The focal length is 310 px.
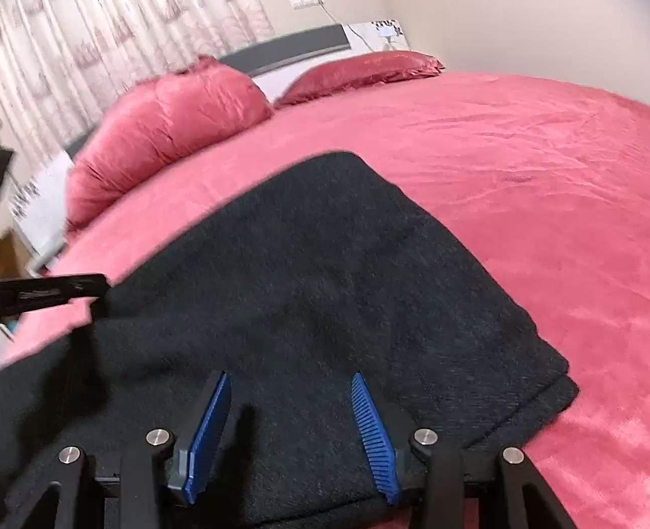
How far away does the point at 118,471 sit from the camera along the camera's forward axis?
0.171ft

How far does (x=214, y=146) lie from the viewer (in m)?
1.003

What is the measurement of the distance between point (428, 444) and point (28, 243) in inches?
93.86

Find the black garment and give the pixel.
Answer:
(323, 305)

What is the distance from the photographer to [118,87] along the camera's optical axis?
133.8 centimetres

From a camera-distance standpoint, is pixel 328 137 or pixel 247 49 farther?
pixel 247 49

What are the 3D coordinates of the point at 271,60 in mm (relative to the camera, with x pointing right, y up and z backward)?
(-304, 1325, -1687)

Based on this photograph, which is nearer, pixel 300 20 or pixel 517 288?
pixel 517 288

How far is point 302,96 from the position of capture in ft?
4.276

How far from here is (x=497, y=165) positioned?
32.1 centimetres

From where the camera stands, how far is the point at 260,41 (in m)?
1.632

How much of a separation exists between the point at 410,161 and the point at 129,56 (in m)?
1.905

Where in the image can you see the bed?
(575, 204)

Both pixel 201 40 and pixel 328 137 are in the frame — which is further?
pixel 201 40

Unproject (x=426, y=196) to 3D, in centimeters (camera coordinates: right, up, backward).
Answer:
(10.5, 7.0, -30.3)

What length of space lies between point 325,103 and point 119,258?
937 millimetres

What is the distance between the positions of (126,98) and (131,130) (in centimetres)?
56.6

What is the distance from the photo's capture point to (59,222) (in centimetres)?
141.6

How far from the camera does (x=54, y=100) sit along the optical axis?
113.5 centimetres
